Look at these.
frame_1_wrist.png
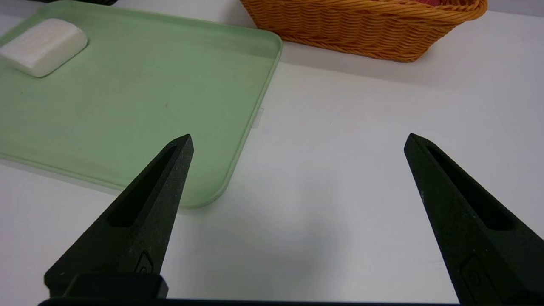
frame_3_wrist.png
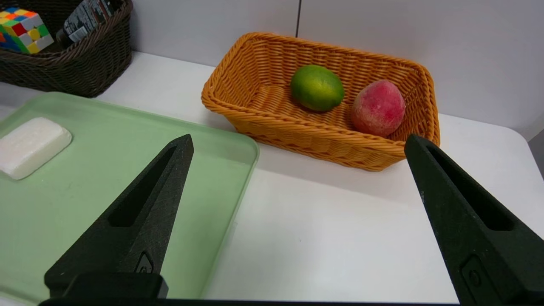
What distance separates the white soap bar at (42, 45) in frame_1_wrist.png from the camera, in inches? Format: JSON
{"result_in": 13.3}
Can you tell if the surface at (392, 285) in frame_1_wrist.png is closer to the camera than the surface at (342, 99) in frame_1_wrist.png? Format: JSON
{"result": true}
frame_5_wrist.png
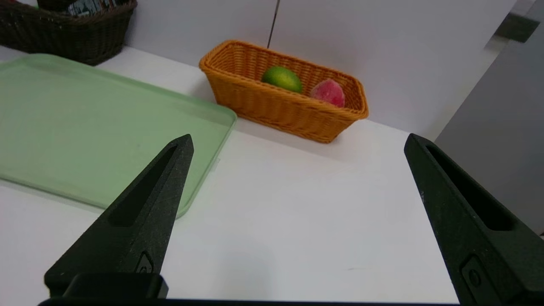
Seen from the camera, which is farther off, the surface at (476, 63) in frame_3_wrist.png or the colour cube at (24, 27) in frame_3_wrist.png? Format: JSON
{"result": "colour cube at (24, 27) in frame_3_wrist.png"}
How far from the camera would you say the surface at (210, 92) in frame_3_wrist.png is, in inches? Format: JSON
{"result_in": 13.6}
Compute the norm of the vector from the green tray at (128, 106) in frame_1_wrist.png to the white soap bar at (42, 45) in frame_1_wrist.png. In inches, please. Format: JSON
{"result_in": 5.6}
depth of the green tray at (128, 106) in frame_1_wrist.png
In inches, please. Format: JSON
{"result_in": 12.5}
